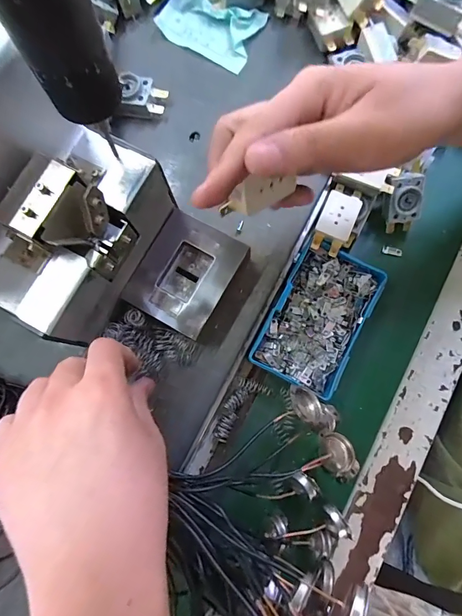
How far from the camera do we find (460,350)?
1.017 feet

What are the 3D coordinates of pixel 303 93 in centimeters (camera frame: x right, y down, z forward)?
(3.5, -10.3, 18.0)

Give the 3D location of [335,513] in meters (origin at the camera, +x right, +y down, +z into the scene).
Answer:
(0.076, 0.149, 0.270)

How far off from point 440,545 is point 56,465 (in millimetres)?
325

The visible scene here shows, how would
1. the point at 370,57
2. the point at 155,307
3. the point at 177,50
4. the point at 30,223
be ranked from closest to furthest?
the point at 30,223, the point at 155,307, the point at 370,57, the point at 177,50

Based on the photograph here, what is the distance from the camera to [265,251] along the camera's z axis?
30.0cm

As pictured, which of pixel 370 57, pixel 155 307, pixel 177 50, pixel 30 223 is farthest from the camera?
pixel 177 50

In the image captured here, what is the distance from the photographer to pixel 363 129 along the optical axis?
0.170m

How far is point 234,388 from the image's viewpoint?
0.983ft

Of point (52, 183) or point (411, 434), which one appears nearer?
point (52, 183)

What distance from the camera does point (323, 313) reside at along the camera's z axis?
31.3cm

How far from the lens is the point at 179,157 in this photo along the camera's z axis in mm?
319

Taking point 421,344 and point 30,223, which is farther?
point 421,344

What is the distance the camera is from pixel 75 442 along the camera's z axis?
0.569 feet

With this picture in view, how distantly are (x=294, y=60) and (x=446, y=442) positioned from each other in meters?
0.356

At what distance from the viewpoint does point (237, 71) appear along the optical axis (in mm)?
331

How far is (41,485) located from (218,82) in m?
0.332

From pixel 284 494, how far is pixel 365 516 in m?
0.070

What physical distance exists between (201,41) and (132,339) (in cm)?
27.4

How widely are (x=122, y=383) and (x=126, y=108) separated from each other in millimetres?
244

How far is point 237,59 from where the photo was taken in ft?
1.088

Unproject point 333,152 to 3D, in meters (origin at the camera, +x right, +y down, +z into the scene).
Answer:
(0.048, -0.073, 0.174)
